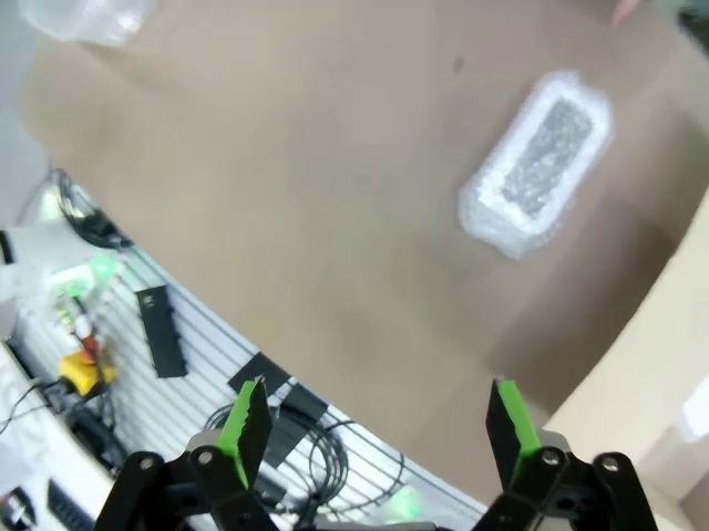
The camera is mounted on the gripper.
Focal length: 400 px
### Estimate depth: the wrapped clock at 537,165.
About 30.0 cm from the camera.

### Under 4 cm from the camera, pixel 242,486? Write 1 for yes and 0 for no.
0

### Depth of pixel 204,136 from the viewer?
I'd say 39.8 cm.

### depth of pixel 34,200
Close to 61.6 cm.

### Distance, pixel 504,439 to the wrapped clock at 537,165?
About 25.8 cm, straight-line.

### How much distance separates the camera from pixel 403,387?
Around 39.8 cm.

